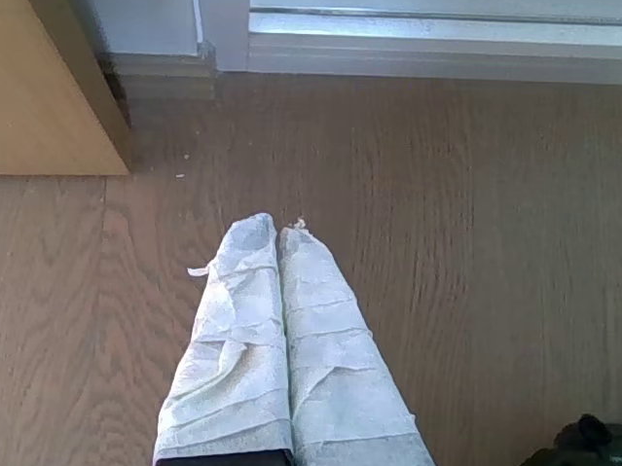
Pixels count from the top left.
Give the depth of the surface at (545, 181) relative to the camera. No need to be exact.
Approximately 72 centimetres
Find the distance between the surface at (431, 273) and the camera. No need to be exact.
Approximately 68 centimetres
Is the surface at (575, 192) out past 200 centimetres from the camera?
No
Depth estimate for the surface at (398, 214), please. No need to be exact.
Approximately 69 centimetres
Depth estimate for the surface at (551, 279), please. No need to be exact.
Approximately 70 centimetres
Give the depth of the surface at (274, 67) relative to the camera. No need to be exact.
Approximately 69 centimetres
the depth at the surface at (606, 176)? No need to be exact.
Approximately 73 centimetres
